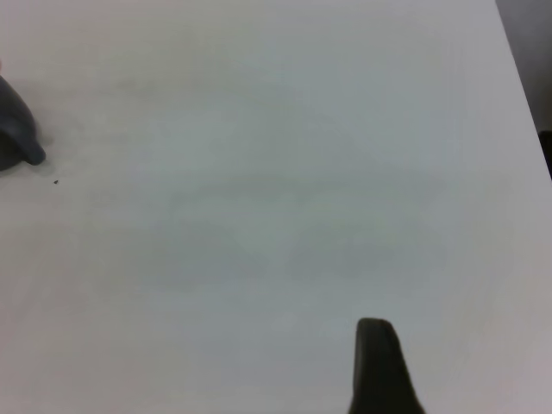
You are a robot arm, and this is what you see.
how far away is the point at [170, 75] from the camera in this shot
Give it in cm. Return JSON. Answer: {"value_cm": 62.5}
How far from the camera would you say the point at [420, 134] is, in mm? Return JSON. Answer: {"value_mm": 578}
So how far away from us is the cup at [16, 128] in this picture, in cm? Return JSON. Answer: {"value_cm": 51.5}
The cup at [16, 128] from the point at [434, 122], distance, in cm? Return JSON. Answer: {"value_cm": 43.4}
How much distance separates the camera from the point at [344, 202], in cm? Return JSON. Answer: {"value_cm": 53.8}
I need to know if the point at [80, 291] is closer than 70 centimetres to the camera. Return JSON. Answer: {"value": true}
